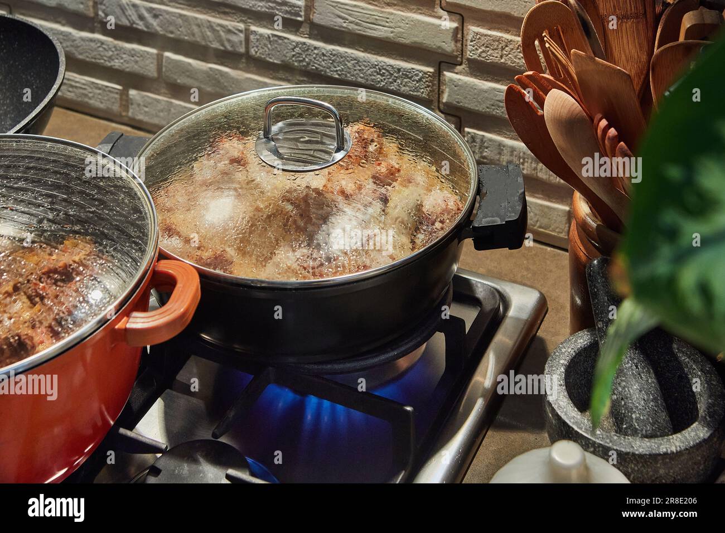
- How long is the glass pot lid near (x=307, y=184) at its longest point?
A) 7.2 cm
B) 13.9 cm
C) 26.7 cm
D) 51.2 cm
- C
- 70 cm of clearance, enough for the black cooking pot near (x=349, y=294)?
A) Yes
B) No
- A
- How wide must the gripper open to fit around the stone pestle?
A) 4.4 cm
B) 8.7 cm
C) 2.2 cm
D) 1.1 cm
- A
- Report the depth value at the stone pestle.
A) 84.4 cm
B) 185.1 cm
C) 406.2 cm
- A
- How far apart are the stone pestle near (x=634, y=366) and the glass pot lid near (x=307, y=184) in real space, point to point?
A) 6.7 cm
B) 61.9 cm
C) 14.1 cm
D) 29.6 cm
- D
